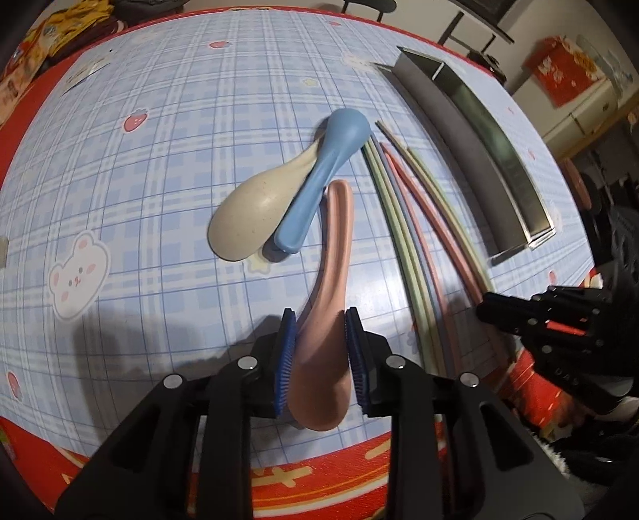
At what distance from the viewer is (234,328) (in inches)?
4.98

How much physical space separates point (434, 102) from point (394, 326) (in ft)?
0.792

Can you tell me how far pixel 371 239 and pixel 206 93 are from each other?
197 mm

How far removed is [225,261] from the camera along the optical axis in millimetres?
136

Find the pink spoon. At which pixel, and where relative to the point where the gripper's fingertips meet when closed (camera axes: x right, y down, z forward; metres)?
[320,360], offset (0.000, 0.015, -0.020)

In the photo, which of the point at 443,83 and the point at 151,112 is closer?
the point at 151,112

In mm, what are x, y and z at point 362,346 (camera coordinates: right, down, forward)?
(16, 33, 86)

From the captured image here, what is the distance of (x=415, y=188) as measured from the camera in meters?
0.184

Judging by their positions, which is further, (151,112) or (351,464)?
(151,112)

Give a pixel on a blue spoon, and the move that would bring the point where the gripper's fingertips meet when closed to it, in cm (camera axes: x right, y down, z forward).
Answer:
[324, 180], offset (0.3, -8.5, 2.7)

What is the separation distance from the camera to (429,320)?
0.152 meters

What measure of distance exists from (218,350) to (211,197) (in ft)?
0.311

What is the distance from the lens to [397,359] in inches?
3.05

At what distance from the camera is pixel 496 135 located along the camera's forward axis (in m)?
0.223

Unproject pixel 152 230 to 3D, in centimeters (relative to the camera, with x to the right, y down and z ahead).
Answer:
(-10.6, -1.7, 12.9)

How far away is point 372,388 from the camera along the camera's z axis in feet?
0.222

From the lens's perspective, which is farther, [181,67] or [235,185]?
[181,67]

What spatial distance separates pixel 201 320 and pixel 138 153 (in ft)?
0.458

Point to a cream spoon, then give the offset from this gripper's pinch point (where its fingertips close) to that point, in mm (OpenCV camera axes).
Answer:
[252,216], offset (-37, -57, 1)

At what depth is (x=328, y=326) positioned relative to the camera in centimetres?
11.3
